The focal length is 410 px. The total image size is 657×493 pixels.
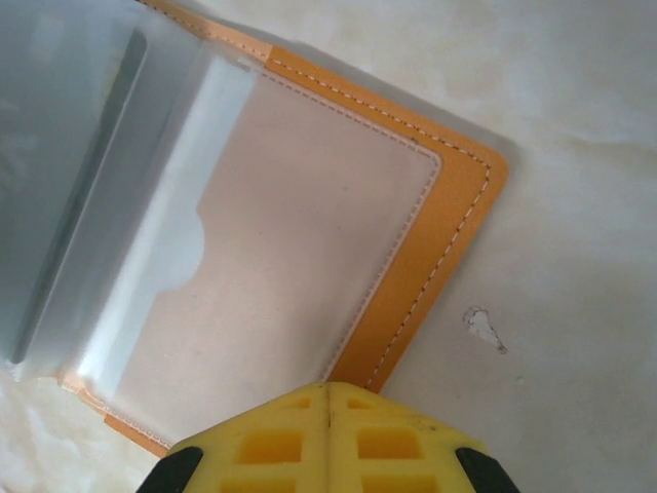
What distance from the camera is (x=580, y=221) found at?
0.282 feet

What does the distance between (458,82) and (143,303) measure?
0.096 m

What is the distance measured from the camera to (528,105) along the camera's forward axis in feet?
0.286

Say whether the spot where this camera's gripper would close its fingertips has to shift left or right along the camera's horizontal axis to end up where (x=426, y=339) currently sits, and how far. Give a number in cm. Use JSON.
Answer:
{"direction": "right", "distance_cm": 2.2}

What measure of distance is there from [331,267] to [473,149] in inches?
1.66

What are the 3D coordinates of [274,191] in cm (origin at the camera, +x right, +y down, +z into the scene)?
(-1.3, -1.5, 9.9)

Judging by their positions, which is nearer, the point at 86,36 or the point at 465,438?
the point at 465,438

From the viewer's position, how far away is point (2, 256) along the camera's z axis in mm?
100

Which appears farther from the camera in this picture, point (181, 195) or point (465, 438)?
point (181, 195)

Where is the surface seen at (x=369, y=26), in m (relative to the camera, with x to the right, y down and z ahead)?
(0.009, -0.052, 0.094)

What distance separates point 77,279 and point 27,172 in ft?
0.094

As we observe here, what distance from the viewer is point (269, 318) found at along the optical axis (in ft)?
0.331

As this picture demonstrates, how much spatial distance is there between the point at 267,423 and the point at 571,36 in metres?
0.100

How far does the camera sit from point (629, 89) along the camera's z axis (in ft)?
0.273

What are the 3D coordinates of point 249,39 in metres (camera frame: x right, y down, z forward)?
(-0.019, -0.052, 0.099)

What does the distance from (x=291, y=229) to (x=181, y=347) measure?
4.4cm

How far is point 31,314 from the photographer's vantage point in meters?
0.100

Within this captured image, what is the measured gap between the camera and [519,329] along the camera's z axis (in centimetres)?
9.0

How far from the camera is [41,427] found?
0.385 ft

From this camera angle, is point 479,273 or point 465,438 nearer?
point 465,438

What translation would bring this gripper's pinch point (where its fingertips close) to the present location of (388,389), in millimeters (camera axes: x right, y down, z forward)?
(14, -2, 3)

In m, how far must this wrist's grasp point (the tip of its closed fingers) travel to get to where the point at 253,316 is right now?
0.028

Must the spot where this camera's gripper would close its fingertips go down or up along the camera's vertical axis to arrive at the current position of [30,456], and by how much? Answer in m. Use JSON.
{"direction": "down", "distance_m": 0.026}

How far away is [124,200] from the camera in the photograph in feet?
0.340

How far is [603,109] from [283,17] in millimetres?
75
